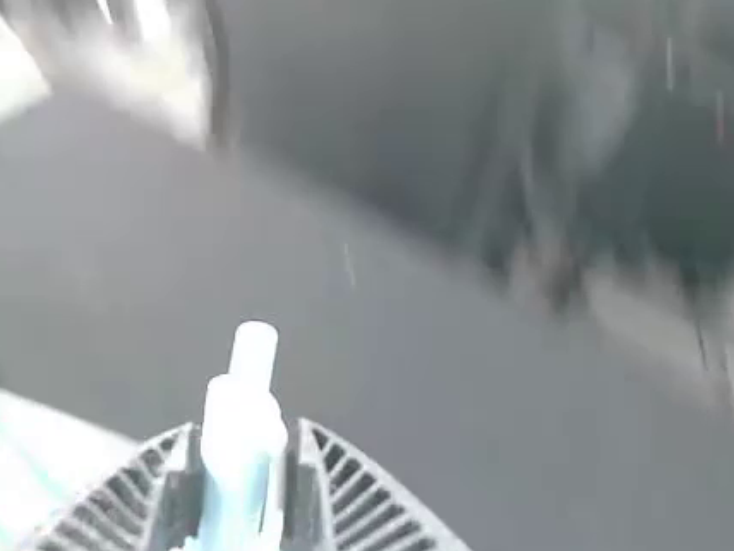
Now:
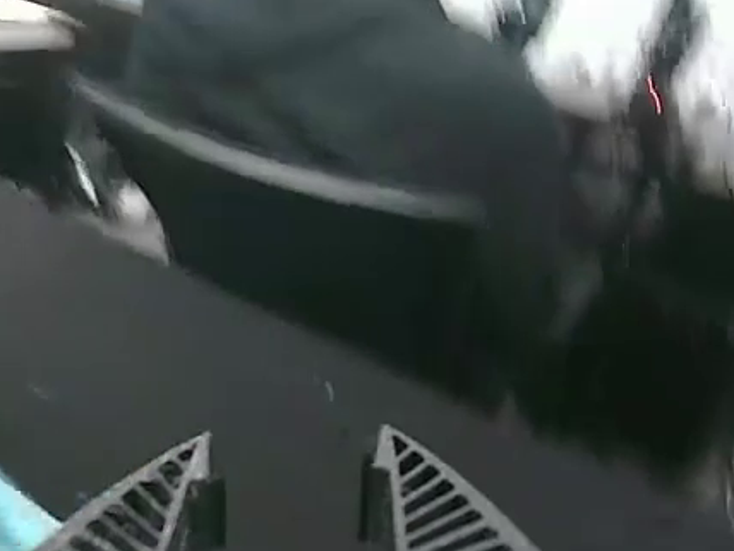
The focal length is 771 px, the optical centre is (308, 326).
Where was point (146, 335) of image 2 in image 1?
[174, 261]
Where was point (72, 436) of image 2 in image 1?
[118, 367]
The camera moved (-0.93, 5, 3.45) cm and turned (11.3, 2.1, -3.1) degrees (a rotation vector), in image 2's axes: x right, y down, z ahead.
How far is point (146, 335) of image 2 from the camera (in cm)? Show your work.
Same point in image 1: (174, 261)
Lens distortion: small
Corrected for the turn = (174, 261) rotated by (-11.3, -2.1, 3.1) degrees = (144, 406)
Shift in y = 406 - 335 = 71 px
Pixels from centre = 406 - 326 = 80 px
Depth = (focal length * move down - pixels from centre * move ahead) / shift = (771 * 5 - 80 * 3.45) / 71 = (3855 - 276) / 71 = 3579 / 71 = 50.4 cm
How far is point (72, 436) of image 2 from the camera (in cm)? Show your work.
Same point in image 1: (118, 367)
Lens distortion: small
Corrected for the turn = (118, 367) rotated by (-11.3, -2.1, 3.1) degrees = (75, 513)
Shift in y = 513 - 436 = 77 px
Pixels from centre = 513 - 326 = 187 px
Depth = (focal length * move down - pixels from centre * move ahead) / shift = (771 * 5 - 187 * 3.45) / 77 = (3855 - 645.15) / 77 = 3209.85 / 77 = 41.7 cm
